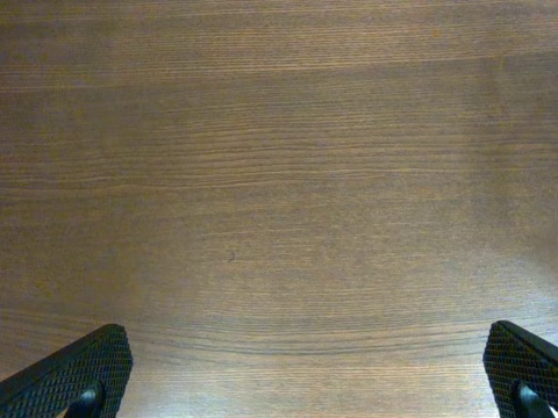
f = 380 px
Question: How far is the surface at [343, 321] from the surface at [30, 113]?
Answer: Looks like 36.7 cm.

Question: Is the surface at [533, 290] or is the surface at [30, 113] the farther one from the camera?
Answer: Looks like the surface at [30, 113].

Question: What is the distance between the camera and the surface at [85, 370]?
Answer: About 8.1 cm.

